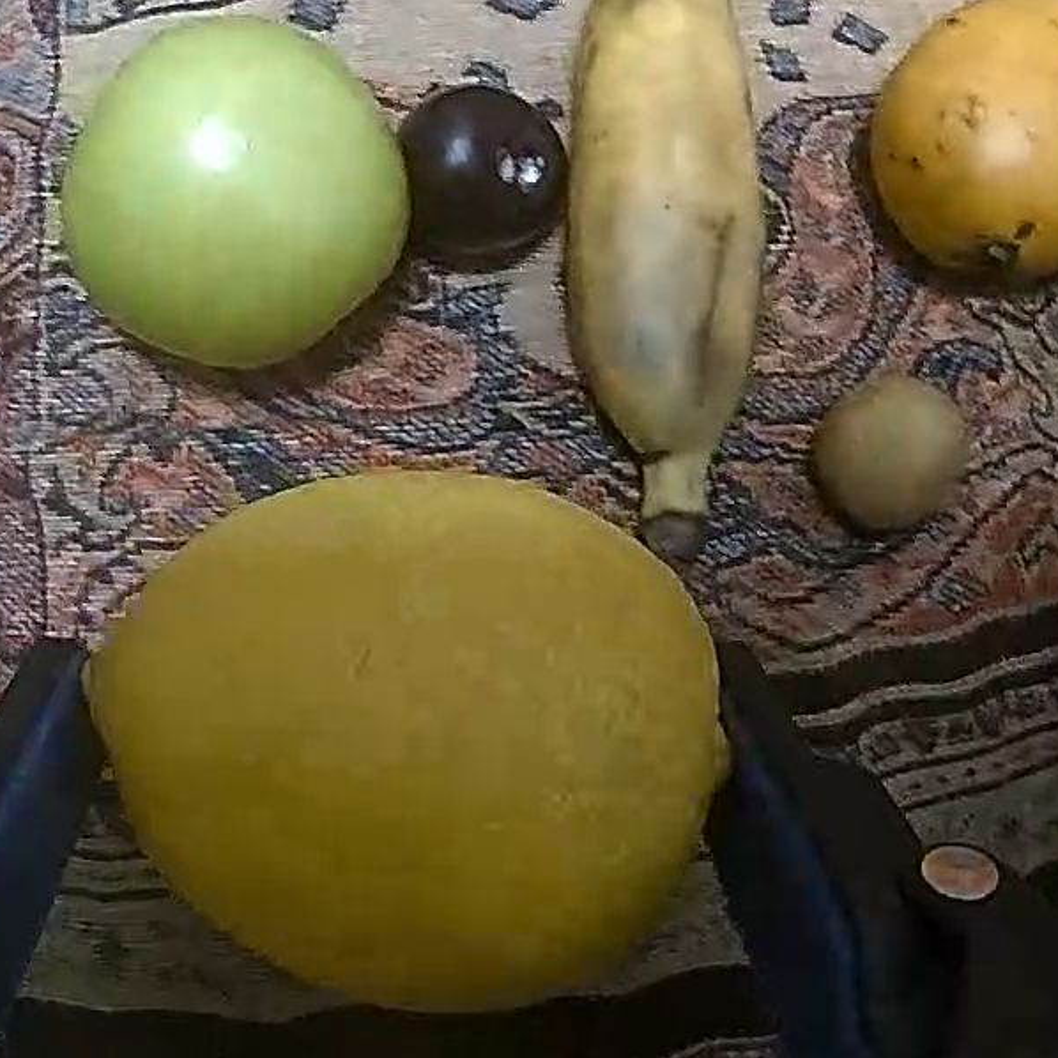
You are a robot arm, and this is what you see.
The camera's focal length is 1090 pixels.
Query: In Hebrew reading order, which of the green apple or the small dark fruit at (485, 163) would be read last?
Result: The green apple.
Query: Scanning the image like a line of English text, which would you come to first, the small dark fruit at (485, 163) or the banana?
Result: The small dark fruit.
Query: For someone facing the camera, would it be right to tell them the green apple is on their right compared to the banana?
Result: Yes.
